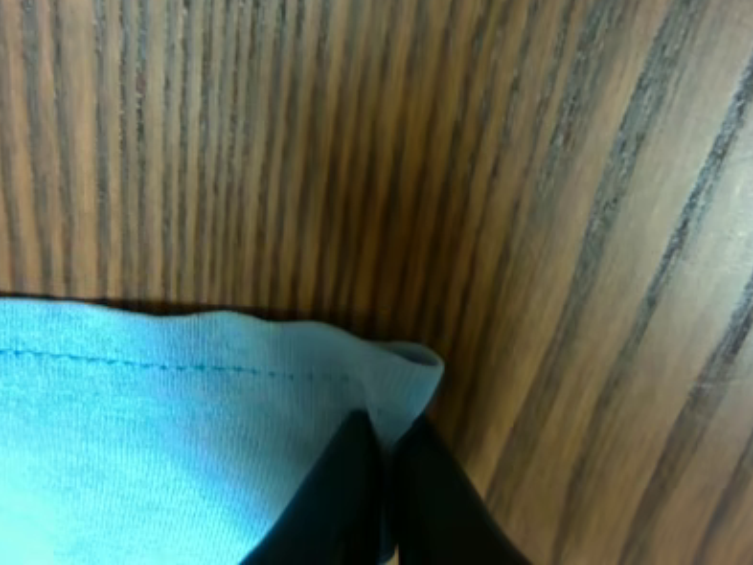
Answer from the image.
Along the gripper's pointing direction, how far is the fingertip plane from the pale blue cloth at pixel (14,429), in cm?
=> Around 0.6 cm to go.
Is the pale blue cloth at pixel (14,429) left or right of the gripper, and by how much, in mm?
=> It comes to 62 mm to the left.
